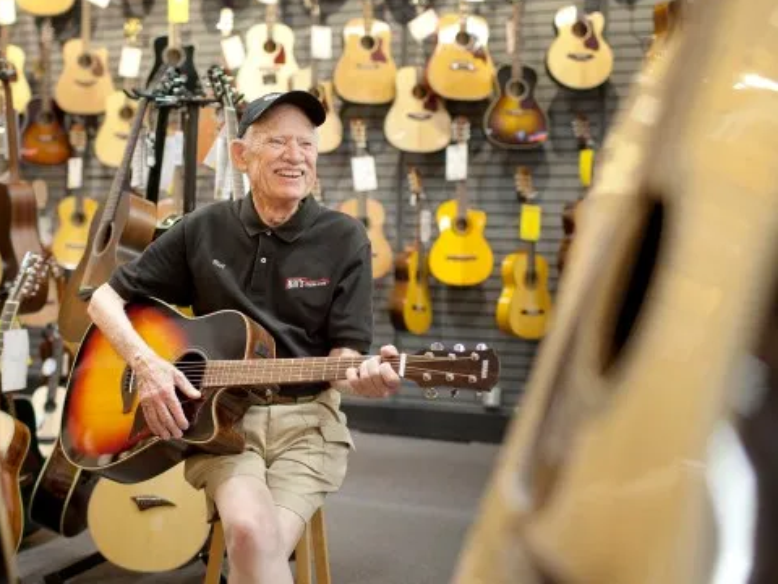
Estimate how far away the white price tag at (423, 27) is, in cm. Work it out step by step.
Edge pixels: (409, 33), (438, 16)
Physical size ~ 17.8 cm
Size in the image = sqrt((438 - 409)**2 + (33 - 16)**2) = 34 px
Focal length ~ 990 px
Distance from the camera = focal length * physical size / size in the image = 990 * 17.8 / 34 = 518.3 cm
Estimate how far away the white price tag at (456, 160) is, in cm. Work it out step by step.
Edge pixels: (457, 143), (457, 181)
Physical size ~ 20.0 cm
Size in the image = 181 - 143 = 38 px
Distance from the camera = focal length * physical size / size in the image = 990 * 20.0 / 38 = 521.1 cm
